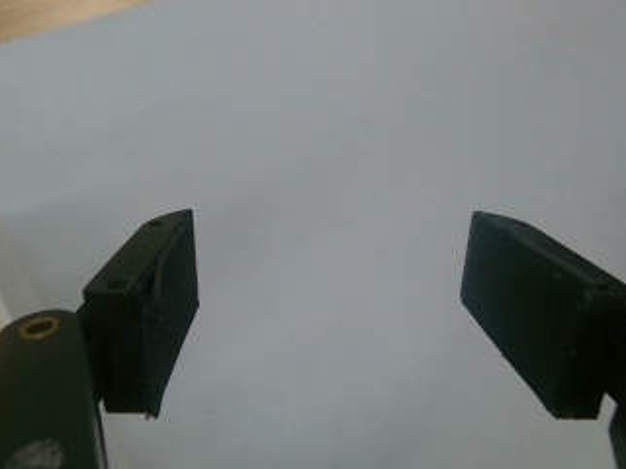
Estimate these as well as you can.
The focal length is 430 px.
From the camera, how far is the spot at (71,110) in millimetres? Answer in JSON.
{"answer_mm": 246}
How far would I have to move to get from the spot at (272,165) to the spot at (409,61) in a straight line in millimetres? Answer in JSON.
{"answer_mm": 148}
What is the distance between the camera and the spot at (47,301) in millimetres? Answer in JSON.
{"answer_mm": 199}
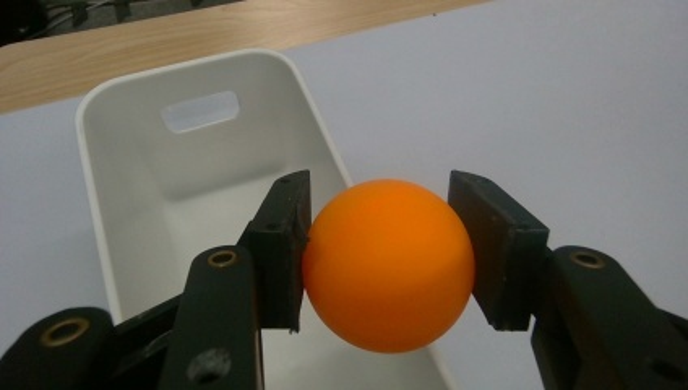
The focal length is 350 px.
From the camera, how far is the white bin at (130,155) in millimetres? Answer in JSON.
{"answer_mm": 189}
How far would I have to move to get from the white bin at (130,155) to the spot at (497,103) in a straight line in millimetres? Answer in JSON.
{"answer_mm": 283}
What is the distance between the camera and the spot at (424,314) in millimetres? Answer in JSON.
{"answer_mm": 78}
